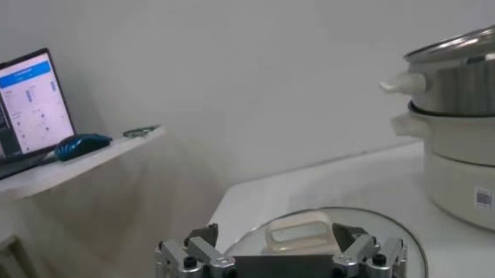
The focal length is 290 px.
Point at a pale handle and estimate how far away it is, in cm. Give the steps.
Location: (407, 83)
Edges: (379, 84), (426, 84)
Span in pixels = 426 - 379 = 47 px
Real span: about 6.1 cm
Distance from the camera = focal length * real span / span in pixels = 290 * 6.1 / 47 = 37.6 cm
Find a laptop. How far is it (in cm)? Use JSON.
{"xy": [26, 122], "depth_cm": 73.3}
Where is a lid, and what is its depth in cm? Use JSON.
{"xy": [381, 226], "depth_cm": 41.0}
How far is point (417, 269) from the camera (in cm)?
31.7
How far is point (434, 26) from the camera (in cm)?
60.4
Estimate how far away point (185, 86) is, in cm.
72.9
